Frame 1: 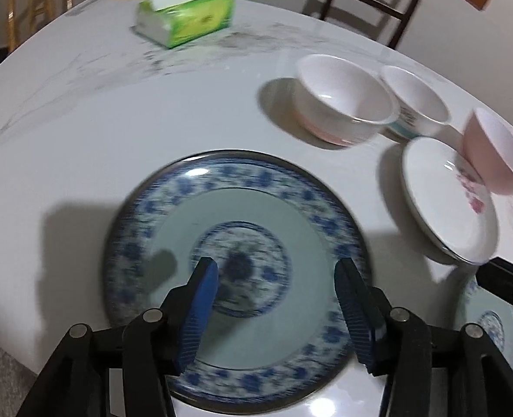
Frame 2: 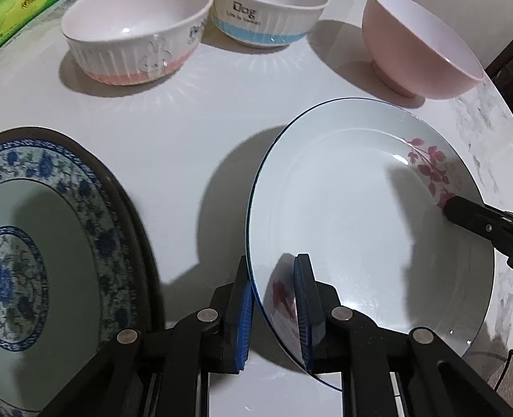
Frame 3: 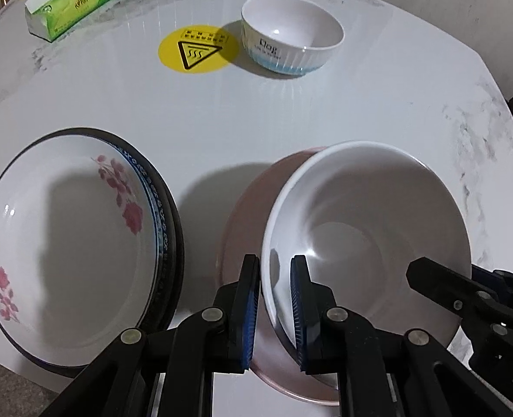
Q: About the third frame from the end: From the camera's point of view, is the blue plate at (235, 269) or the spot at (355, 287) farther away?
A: the blue plate at (235, 269)
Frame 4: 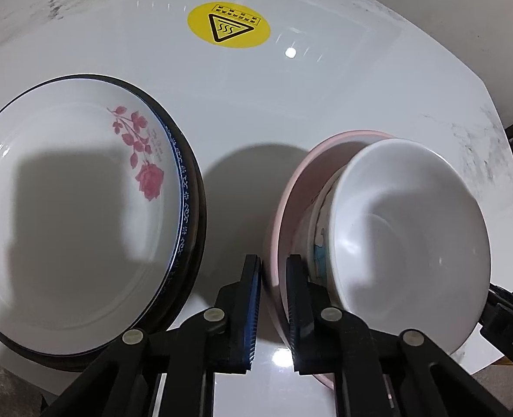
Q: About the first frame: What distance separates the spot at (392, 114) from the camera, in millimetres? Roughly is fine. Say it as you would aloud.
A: two hundred thirty-four millimetres
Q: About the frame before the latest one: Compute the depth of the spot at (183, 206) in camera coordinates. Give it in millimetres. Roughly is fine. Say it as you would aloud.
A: two hundred thirteen millimetres
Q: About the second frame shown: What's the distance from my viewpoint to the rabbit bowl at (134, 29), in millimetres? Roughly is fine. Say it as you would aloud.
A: one hundred eighty millimetres
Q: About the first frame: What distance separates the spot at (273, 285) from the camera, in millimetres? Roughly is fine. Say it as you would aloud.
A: one hundred eighty-eight millimetres
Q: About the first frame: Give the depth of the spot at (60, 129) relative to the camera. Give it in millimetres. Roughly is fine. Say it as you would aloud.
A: two hundred twenty-four millimetres
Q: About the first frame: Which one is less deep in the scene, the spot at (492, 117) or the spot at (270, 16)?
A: the spot at (492, 117)
